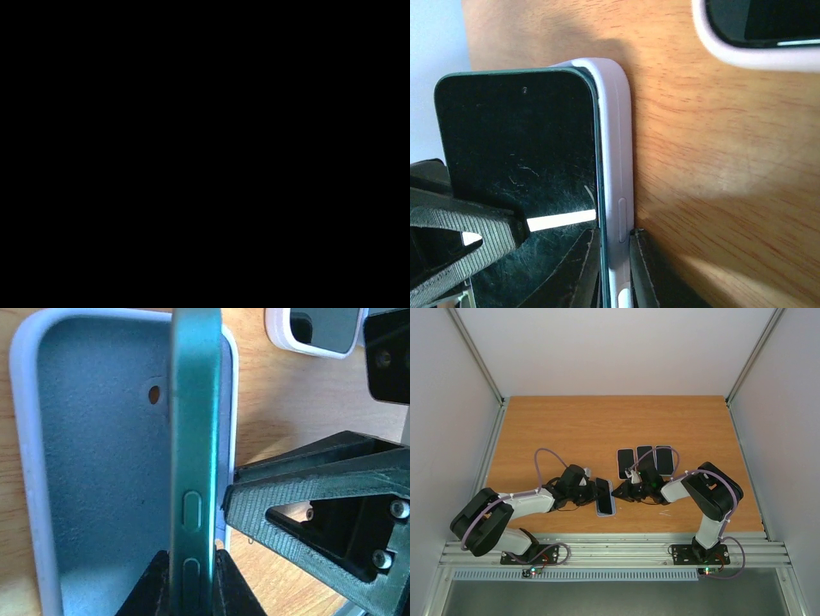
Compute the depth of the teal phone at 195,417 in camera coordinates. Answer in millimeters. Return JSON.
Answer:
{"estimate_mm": 63}
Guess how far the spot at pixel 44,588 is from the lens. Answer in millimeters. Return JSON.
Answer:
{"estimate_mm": 94}
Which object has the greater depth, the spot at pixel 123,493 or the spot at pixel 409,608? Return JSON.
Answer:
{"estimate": "spot at pixel 409,608"}
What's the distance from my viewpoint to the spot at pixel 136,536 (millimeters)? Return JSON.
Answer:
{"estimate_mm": 115}
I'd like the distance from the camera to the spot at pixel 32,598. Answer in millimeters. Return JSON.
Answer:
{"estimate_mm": 97}
